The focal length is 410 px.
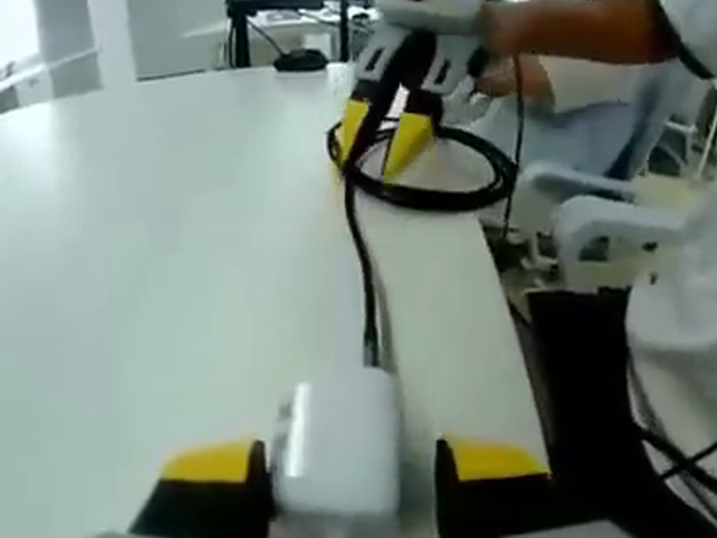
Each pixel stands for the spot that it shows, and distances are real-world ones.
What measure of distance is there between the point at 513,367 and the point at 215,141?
1.126 ft

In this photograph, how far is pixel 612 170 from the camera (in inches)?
29.82

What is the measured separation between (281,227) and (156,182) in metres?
0.14

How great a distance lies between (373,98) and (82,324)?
235mm

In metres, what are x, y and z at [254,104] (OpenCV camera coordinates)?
(-0.132, -0.209, 0.483)

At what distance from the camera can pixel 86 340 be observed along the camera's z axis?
0.17 meters

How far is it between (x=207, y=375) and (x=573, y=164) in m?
0.85

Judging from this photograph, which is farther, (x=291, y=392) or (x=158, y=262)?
(x=158, y=262)

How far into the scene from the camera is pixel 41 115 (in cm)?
61.1

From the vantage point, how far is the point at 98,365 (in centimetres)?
16.0

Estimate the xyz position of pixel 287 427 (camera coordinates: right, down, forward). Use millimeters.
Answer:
(-20, 45, 108)

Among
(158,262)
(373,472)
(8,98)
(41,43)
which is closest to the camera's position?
(373,472)

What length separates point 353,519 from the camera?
0.09 metres

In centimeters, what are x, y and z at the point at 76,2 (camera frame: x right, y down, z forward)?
(-285.0, -267.6, 276.6)

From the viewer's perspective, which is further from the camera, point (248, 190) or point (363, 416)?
point (248, 190)

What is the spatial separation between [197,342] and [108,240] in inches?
5.04

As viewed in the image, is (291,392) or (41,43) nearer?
(291,392)

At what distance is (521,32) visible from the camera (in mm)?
312

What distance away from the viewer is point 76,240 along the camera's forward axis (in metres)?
0.24

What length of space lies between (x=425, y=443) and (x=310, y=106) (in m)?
0.42

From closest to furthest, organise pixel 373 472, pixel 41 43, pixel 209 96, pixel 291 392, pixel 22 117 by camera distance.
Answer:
pixel 373 472 < pixel 291 392 < pixel 209 96 < pixel 22 117 < pixel 41 43

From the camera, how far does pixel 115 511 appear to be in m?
0.11

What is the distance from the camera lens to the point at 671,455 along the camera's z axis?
0.22 metres
